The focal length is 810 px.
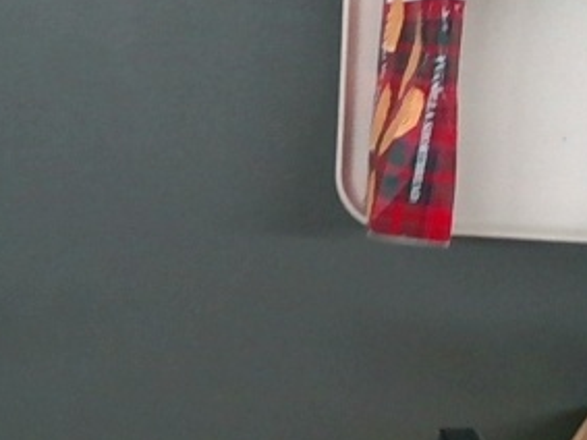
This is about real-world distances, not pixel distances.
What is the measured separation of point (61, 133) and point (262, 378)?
0.21 m

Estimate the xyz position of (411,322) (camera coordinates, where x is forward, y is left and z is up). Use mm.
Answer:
(516, -74, -64)

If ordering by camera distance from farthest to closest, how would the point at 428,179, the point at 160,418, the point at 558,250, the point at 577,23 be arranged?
the point at 160,418, the point at 558,250, the point at 577,23, the point at 428,179

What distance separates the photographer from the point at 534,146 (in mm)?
481

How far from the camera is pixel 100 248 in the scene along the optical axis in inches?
20.87

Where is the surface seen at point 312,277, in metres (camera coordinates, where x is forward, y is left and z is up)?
(0.518, -0.011, -0.036)

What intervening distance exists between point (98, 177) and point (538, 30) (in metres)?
0.29

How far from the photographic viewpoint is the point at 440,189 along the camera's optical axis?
0.39 meters

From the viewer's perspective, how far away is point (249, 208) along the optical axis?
1.682ft

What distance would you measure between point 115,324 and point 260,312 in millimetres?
100

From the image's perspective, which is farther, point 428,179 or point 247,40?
point 247,40

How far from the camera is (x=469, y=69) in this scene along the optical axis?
47.5 centimetres

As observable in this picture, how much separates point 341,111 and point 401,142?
102 millimetres

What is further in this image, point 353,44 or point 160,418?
point 160,418

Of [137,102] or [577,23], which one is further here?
[137,102]

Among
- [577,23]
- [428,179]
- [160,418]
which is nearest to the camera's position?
[428,179]

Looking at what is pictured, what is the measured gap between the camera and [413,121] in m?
0.38

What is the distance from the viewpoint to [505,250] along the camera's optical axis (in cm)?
50.0

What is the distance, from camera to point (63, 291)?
54.0 cm

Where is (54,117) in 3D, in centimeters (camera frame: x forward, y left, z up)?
(51.4, 15.5, 6.7)

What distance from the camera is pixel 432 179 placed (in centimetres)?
39.0

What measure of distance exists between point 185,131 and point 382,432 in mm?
233

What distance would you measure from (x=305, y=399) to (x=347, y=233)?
11.5cm
